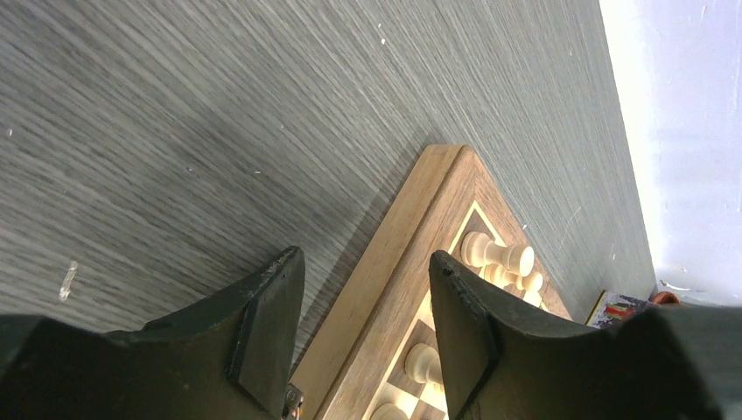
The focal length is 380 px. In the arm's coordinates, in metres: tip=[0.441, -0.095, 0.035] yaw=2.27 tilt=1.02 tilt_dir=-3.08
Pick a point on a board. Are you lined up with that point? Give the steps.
Board: at (351, 380)
Where the gripper would land, going straight down: (333, 249)
Offset right in the picture: about -0.009 m (as if seen from straight overhead; perspective puts the point's pixel right of the landing spot)
Offset up in the picture: about -0.048 m
Picture right, in the arm's axes = (cos(yaw), sin(yaw)) = (cos(2.27), sin(2.27)) = (-0.644, 0.765)
Picture up, in the arm's axes = (-sin(yaw), cos(yaw)) = (-0.765, -0.644)
Move = offset right * picture right + offset up * picture up = -0.009 * (-0.644, 0.765) + (-0.048) * (-0.765, -0.644) = (0.043, 0.024) m
Goal = tip + move = (0.441, -0.095) + (0.043, 0.024) = (0.484, -0.071) m
Length of the move = sqrt(0.043^2 + 0.024^2) = 0.049 m
Lined up (within 0.02 m)? 0.049 >= 0.02, so no
